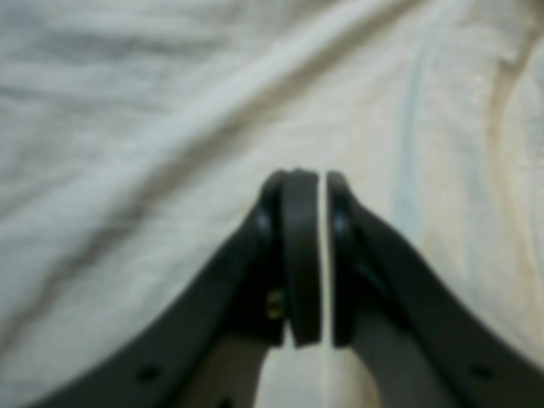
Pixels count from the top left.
the spot at [276, 43]-the spot at [244, 277] closer to camera = The spot at [244, 277]
the spot at [463, 18] distance from lens = 19 cm
the spot at [359, 405] z-depth = 18 cm
the spot at [39, 196] distance to camera = 20 cm
depth reading for the spot at [415, 72] = 19 cm
the spot at [423, 46] depth from viewpoint = 19 cm
measured distance the spot at [244, 277] to the spot at [276, 43] = 15 cm
